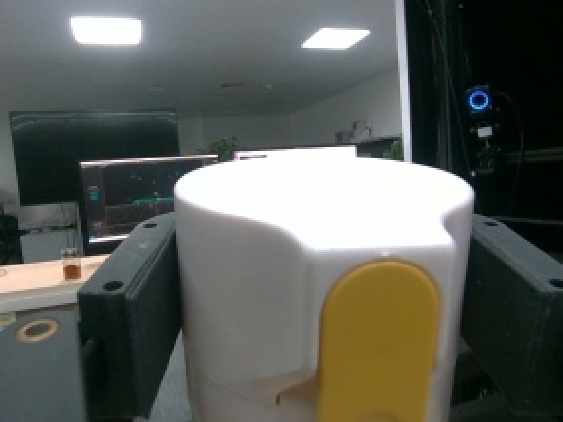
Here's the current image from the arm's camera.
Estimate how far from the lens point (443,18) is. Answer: 1.24 metres
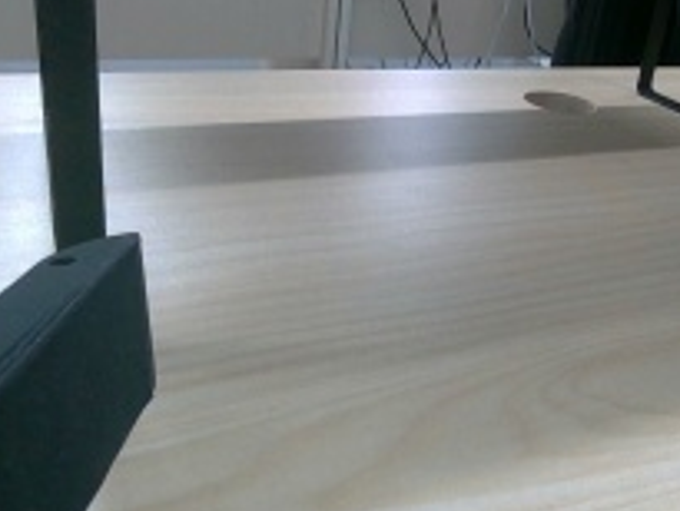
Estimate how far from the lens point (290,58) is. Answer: 1.59 metres
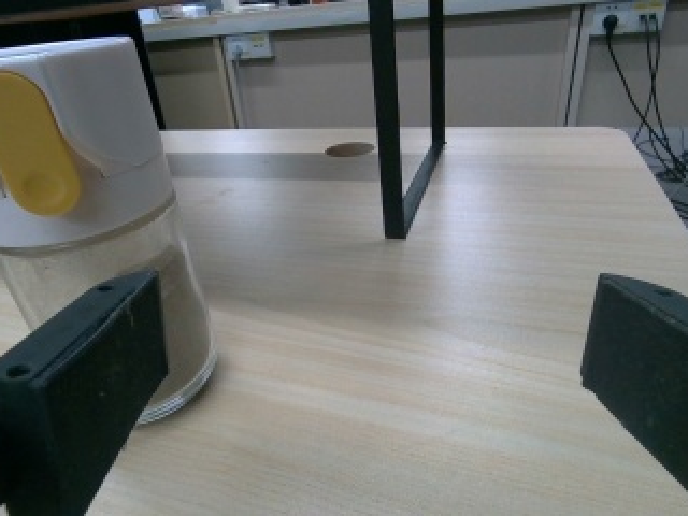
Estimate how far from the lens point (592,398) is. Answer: 0.21 metres
